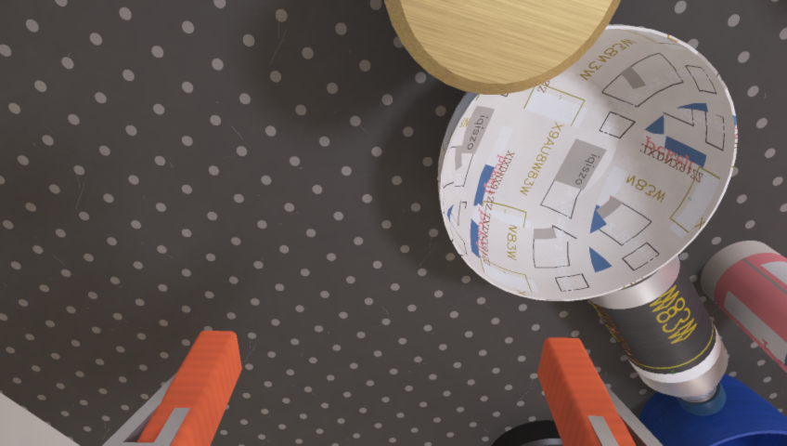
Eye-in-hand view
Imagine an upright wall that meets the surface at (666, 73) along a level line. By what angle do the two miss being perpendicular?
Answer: 67°
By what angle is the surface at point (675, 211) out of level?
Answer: 80°
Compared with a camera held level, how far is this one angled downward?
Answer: 62°
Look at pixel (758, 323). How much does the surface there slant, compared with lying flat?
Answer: 90°
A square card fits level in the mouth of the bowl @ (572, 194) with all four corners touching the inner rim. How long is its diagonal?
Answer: 132 millimeters
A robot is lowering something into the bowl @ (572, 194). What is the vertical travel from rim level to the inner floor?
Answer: 56 millimeters
